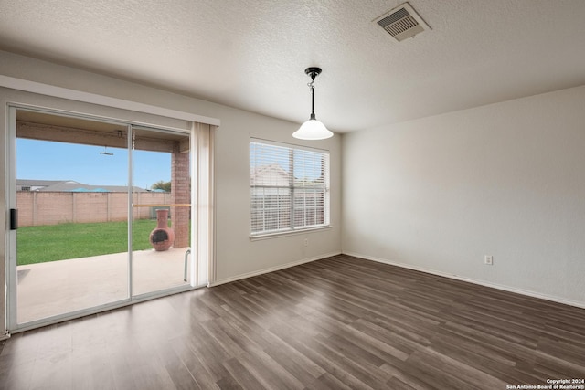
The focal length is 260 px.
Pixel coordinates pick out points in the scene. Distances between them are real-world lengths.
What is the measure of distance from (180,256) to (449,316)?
3473mm

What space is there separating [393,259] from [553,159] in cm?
273

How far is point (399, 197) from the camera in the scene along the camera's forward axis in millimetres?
4820

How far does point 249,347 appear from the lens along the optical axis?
89.0 inches

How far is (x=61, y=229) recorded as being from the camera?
2.81 metres

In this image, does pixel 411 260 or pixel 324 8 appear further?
pixel 411 260

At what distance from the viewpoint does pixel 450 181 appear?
4199 mm

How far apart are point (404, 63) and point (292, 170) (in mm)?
2693

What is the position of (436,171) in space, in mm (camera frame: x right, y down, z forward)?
(2420, -399, 4344)

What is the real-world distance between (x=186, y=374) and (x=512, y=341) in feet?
9.25

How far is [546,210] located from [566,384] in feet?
7.78

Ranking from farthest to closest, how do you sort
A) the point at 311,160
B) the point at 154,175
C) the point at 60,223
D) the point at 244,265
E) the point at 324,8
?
the point at 311,160 → the point at 244,265 → the point at 154,175 → the point at 60,223 → the point at 324,8

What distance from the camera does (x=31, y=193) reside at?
262 cm

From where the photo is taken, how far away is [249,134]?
4191 mm

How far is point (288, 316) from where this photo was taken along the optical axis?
9.30 feet

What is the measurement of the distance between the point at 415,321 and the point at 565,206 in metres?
2.49

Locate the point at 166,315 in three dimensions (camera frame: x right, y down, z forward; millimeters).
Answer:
(-1389, 1333, 2855)

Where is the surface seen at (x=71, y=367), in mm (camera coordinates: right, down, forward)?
(-1696, 1327, 1985)

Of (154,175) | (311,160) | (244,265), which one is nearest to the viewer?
(154,175)

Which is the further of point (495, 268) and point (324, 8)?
point (495, 268)

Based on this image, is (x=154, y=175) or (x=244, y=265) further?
(x=244, y=265)

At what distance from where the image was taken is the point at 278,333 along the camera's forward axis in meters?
2.48

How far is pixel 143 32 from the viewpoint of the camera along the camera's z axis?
213 cm
